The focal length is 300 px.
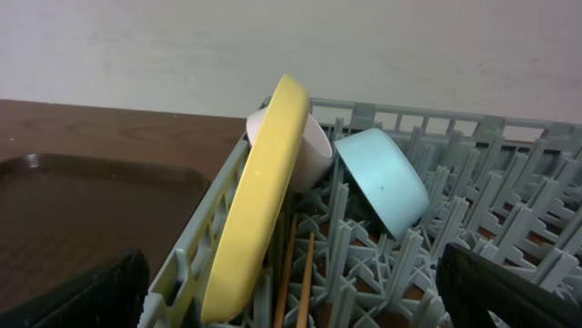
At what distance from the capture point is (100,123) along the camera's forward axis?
567 mm

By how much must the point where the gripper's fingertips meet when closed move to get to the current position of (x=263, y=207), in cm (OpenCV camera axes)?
(-1.2, -1.3, 5.0)

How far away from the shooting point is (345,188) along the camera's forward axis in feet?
0.88

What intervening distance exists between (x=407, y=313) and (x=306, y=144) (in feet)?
0.61

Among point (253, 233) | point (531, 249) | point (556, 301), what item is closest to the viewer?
point (556, 301)

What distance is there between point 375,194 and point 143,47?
1.724 ft

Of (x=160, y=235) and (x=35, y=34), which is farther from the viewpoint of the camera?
(x=35, y=34)

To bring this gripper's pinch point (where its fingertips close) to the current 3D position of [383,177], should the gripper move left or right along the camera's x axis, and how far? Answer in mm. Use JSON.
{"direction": "right", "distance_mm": 84}

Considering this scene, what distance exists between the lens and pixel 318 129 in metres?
0.38

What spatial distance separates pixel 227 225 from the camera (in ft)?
0.46

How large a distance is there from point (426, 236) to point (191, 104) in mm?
496

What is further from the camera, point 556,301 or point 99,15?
point 99,15

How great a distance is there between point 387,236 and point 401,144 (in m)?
0.20

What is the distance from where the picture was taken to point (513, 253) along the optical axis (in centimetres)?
30.8

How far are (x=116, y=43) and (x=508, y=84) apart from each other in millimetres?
748

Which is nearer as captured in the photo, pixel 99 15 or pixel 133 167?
pixel 133 167

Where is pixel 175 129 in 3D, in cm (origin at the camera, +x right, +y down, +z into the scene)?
(-21.4, -6.2, 55.8)

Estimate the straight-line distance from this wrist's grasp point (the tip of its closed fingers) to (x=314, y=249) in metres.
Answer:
0.21

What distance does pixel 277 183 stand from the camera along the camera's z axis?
15.1 centimetres

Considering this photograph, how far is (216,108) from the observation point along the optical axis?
2.003 feet

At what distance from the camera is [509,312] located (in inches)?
2.61

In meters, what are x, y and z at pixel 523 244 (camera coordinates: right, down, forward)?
(0.265, 0.092, 0.329)

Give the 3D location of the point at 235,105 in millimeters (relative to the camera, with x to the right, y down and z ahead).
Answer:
(-108, -117, 603)

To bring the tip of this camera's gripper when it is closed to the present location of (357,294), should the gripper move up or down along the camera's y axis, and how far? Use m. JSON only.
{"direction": "down", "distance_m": 0.082}

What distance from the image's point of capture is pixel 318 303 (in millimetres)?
263

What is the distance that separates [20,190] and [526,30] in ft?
2.65

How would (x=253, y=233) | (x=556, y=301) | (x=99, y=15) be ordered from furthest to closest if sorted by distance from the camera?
(x=99, y=15) → (x=253, y=233) → (x=556, y=301)
